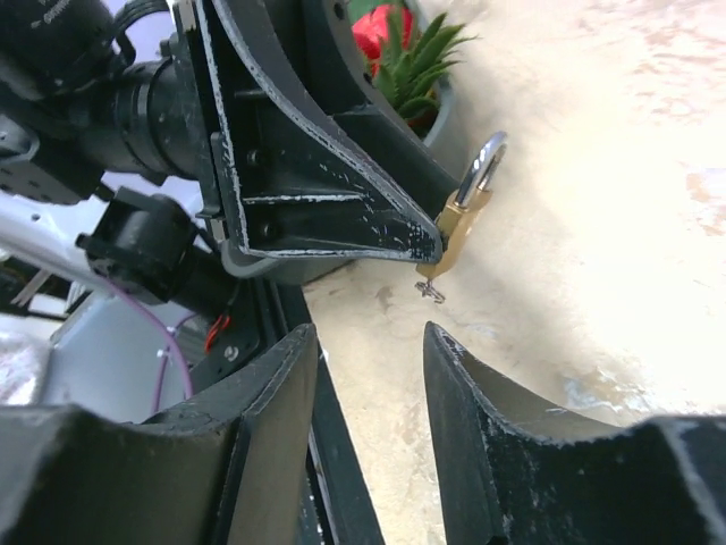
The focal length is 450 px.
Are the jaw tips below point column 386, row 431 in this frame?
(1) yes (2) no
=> (2)
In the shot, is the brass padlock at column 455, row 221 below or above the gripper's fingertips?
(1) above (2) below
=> (1)
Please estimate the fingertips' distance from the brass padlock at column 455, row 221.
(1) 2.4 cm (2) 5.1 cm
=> (2)
